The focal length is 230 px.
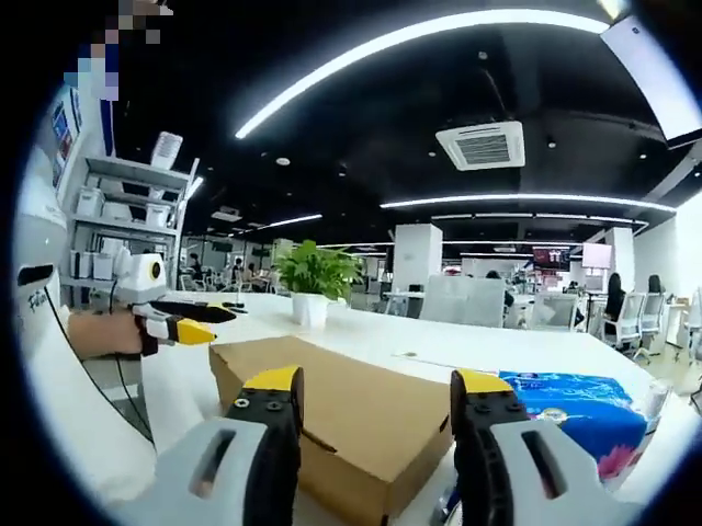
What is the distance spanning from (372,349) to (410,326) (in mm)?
415

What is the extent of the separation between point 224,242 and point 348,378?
20.503 ft

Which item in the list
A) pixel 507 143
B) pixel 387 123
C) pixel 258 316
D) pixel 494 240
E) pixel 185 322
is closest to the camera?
pixel 185 322

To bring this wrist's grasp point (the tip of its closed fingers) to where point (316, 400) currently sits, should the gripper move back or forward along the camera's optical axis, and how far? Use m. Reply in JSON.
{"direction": "forward", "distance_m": 0.047}

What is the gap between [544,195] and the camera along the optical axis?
3071 mm

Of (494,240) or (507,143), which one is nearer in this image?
(507,143)

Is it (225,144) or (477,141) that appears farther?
(225,144)

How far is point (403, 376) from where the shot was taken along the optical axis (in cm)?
24.3

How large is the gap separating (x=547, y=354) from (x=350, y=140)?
3.02m

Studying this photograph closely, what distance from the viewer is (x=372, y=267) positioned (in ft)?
19.32

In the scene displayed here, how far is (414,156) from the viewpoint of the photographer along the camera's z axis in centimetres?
292.4

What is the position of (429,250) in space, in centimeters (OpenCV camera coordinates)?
(144.2, -41.1, 549.7)

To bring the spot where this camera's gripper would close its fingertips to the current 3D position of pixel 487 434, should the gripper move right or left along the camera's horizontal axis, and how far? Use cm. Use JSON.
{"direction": "right", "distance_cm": 2.6}

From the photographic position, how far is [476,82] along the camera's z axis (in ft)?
4.74

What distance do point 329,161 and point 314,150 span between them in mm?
344

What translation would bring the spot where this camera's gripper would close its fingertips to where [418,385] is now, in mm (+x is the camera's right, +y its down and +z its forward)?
(40, 70, 91)

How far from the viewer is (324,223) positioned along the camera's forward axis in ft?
18.39

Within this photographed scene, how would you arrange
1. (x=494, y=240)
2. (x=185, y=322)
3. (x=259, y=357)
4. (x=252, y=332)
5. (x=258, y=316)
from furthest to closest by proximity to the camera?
(x=494, y=240) → (x=258, y=316) → (x=252, y=332) → (x=259, y=357) → (x=185, y=322)

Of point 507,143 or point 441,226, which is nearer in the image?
point 507,143

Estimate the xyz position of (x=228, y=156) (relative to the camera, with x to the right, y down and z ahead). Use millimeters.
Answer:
(-2236, -1760, 2834)

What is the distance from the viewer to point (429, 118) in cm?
212.6

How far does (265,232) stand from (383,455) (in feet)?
19.86

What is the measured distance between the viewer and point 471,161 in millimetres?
2494

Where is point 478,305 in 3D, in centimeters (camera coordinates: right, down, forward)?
(56.1, 19.6, 109.2)

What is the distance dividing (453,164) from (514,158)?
3.286ft

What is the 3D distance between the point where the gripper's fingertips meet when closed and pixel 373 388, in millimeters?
106

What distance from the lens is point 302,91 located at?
157.7cm
